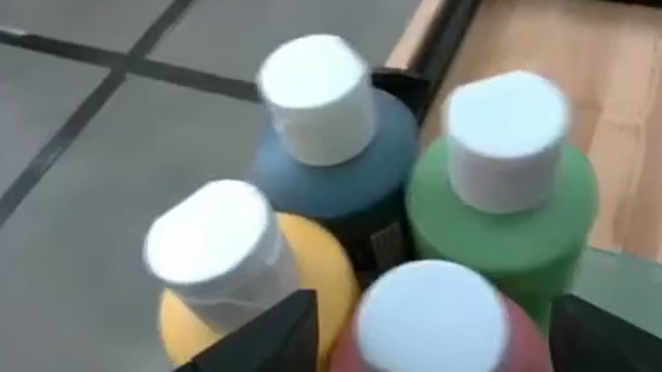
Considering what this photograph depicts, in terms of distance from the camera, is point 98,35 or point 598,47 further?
point 98,35

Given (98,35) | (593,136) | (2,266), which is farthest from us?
(98,35)

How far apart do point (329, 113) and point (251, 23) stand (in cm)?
169.7

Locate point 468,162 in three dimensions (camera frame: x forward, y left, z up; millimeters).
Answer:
(124, -31, 5)

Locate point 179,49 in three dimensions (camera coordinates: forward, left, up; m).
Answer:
(1.741, 0.438, 0.397)

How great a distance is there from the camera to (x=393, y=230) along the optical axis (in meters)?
0.161

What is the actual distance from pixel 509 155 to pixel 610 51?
0.290 metres

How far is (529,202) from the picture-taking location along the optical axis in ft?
0.431

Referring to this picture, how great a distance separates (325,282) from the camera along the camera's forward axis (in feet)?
0.451

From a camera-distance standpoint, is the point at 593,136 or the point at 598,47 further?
the point at 598,47

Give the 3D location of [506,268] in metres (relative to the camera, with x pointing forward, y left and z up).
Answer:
(0.133, -0.043, -0.020)

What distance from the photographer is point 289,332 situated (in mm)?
87

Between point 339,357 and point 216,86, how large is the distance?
5.078ft

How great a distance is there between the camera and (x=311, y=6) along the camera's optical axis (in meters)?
1.761

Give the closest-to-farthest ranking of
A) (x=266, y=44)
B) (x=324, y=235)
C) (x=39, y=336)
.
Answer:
(x=324, y=235) < (x=39, y=336) < (x=266, y=44)

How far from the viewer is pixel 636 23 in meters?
0.367

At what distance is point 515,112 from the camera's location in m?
0.124

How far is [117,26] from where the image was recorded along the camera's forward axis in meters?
1.922

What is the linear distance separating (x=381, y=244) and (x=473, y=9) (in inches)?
11.39

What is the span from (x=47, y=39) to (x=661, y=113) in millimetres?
2004

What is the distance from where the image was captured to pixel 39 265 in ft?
4.439

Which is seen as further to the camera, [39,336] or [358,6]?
[358,6]

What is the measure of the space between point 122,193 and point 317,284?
54.99 inches
